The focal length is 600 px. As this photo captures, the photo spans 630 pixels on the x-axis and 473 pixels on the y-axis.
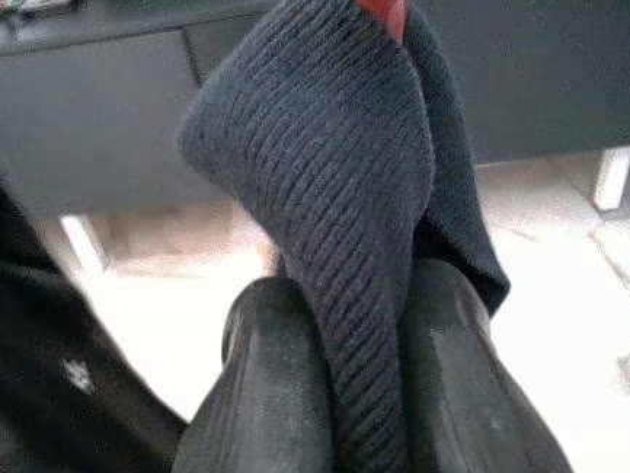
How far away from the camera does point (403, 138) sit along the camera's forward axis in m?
0.074

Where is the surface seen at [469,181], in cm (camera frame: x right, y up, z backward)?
(2.9, 1.0, -11.0)

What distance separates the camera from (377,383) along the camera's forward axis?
0.064m

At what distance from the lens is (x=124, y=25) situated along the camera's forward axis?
89.1 centimetres

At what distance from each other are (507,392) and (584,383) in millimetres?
956

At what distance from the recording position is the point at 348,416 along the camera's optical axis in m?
0.064

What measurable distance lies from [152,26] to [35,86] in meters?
0.237

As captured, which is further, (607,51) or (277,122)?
(607,51)

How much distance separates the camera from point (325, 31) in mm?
72

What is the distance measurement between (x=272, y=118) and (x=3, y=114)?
1087 mm

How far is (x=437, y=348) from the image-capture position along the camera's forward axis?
65 millimetres

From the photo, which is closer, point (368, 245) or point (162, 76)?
point (368, 245)

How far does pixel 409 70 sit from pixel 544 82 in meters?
0.954

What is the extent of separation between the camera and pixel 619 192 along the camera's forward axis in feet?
3.837

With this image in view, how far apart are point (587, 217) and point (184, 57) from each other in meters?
0.835

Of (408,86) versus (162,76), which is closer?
(408,86)

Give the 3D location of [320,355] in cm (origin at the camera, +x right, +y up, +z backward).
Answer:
(0.1, -1.4, -6.7)

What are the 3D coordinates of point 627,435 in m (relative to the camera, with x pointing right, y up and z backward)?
(0.449, -0.286, -0.829)

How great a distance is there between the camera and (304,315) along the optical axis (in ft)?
0.236

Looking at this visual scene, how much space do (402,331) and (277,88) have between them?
3.3 cm

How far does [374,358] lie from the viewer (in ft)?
0.212
